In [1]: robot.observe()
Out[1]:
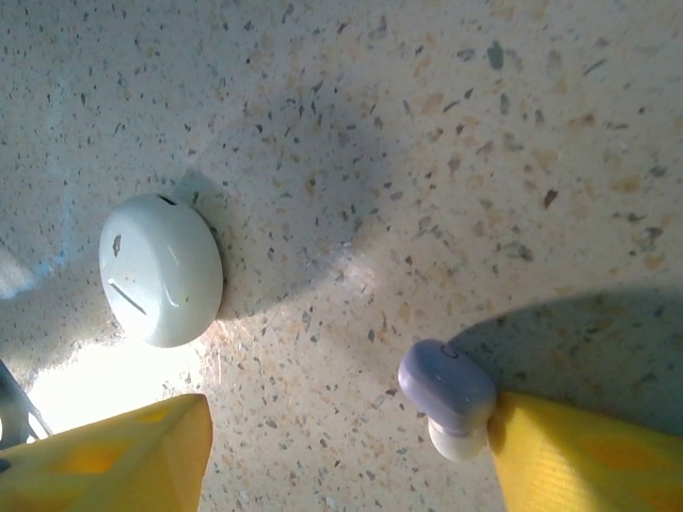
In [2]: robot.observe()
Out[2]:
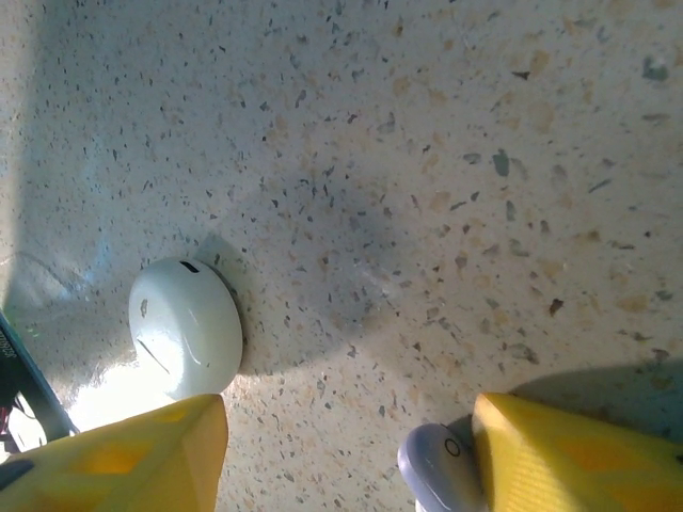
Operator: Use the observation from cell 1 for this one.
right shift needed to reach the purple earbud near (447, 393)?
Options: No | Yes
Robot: Yes
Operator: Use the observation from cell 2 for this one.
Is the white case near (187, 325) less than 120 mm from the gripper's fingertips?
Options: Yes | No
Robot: Yes
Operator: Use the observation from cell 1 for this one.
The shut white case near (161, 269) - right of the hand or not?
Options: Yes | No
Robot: No
